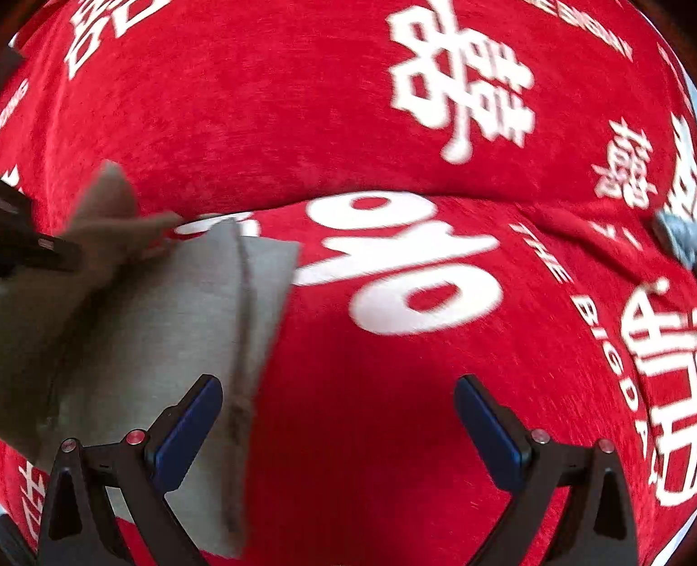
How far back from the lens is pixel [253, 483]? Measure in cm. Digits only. 11.3
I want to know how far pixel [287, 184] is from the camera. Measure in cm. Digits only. 27.8
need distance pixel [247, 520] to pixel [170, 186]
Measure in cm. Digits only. 31.8
